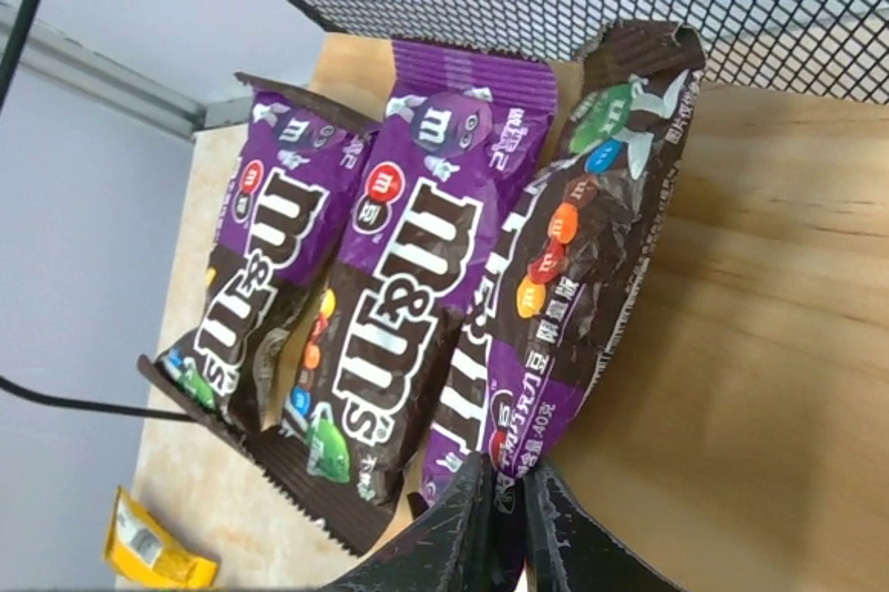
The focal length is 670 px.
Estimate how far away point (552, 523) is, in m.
0.098
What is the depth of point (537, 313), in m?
0.122
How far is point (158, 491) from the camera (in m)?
0.546
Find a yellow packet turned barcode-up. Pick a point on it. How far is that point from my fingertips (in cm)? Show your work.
Where the fingertips would meet: pixel (511, 464), depth ~ 14.9 cm
Yellow packet turned barcode-up: pixel (147, 555), depth ~ 49.3 cm
Forward = object depth - fingertip depth = 49.3 - 14.9 = 34.4 cm
Right of the fingertips ~ -28.2 cm
Down from the fingertips ~ 11.7 cm
Straight-line distance = sqrt(forward**2 + right**2 + down**2) = sqrt(34.4**2 + (-28.2)**2 + 11.7**2) = 46.0 cm
